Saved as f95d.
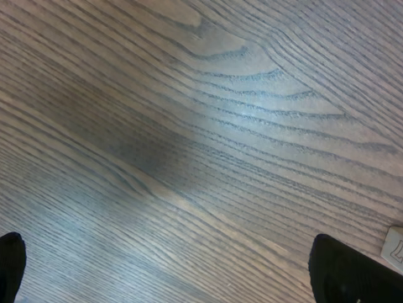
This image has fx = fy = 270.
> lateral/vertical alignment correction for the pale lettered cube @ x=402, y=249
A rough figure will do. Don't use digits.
one hundred ninety-two millimetres to the right; ninety-three millimetres down
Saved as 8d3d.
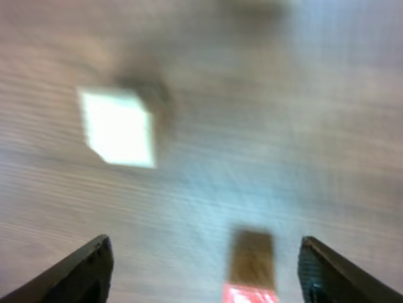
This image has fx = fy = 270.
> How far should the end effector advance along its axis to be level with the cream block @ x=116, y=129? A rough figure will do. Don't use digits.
eighty-two millimetres
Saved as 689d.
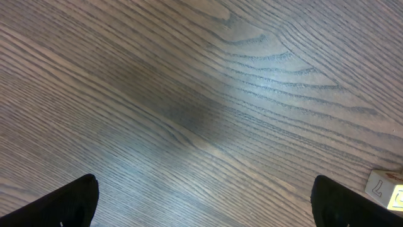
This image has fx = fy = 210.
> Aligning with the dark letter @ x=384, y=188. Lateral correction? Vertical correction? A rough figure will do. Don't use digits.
one hundred ninety-two millimetres to the right; ninety-two millimetres down
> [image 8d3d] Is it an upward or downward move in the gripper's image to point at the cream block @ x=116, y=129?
up
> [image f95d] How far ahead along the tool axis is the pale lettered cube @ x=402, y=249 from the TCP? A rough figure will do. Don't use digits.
ninety millimetres
